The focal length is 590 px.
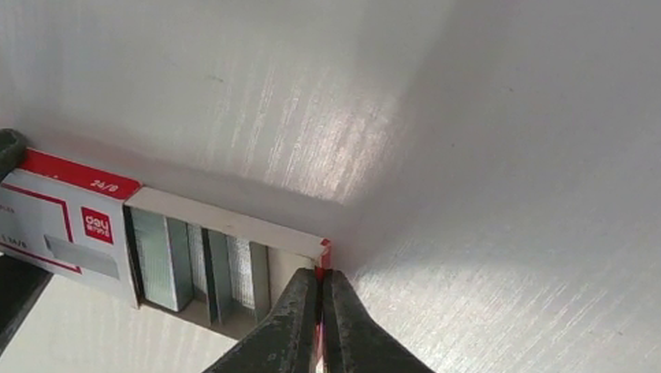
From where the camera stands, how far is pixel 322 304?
5.01 inches

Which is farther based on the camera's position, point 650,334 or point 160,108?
point 160,108

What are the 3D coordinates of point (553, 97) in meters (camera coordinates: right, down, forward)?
(0.040, -0.016, 0.107)

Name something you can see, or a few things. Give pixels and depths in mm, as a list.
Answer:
- staples [177,265]: 159 mm

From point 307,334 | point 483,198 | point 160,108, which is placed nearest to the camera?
point 307,334

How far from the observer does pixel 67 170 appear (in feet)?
0.533

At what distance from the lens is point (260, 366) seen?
0.084 metres

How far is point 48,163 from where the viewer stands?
16.6 cm

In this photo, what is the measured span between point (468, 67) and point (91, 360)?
18.9cm

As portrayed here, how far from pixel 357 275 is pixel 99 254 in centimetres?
7.5

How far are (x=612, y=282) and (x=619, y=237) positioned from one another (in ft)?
0.037

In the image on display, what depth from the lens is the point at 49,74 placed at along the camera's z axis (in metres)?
0.153

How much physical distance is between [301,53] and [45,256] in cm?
10.8

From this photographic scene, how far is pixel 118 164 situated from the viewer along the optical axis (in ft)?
0.528

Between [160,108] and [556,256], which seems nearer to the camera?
[556,256]

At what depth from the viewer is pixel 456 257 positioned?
134 mm

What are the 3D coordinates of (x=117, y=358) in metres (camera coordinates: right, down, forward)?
(-0.081, 0.065, 0.218)

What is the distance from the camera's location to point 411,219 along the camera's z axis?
13.3 cm
